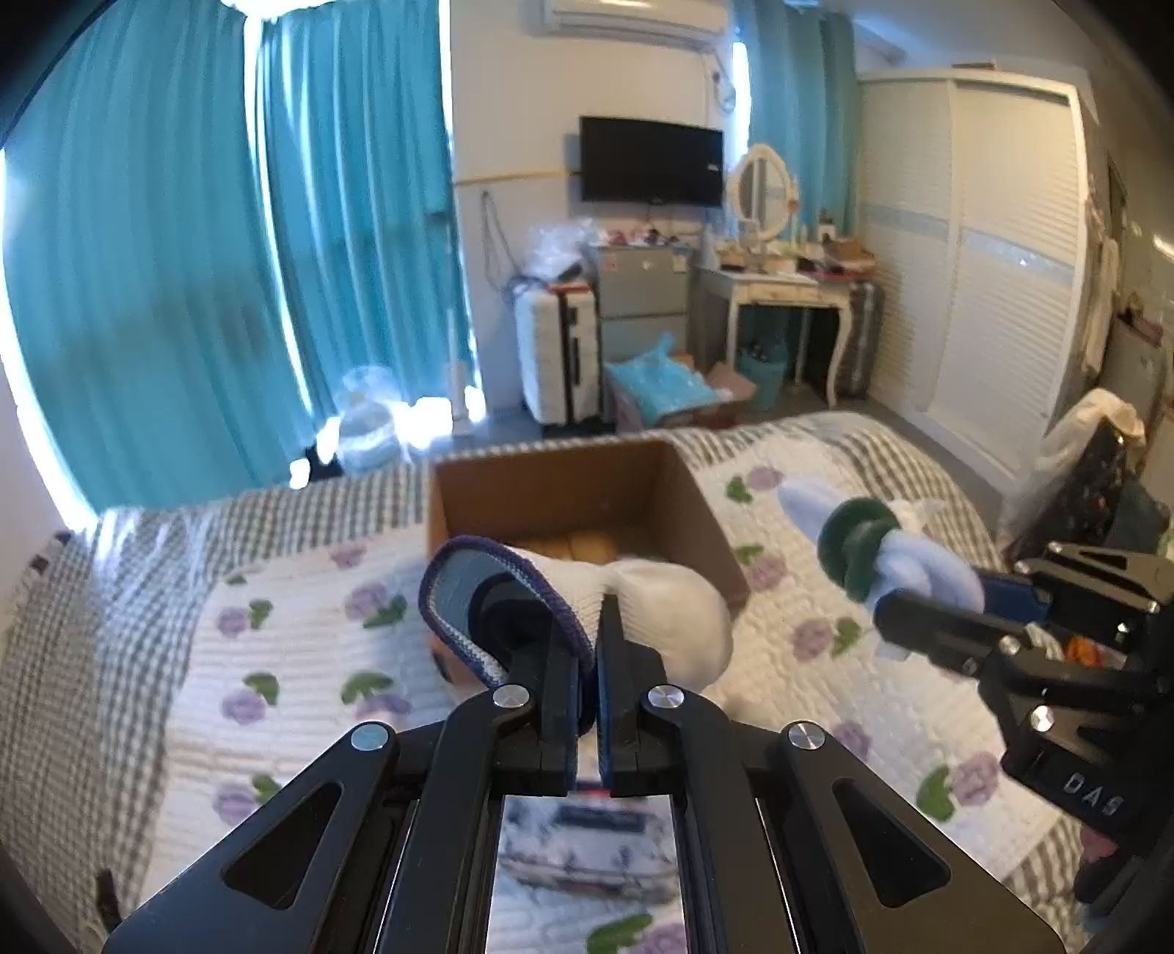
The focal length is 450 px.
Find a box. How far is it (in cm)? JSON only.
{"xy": [593, 501], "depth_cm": 44.1}
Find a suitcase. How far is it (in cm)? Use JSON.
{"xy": [556, 323], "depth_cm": 166.9}
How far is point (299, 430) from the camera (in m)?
1.813
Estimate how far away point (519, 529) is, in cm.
44.2
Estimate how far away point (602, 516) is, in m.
0.458
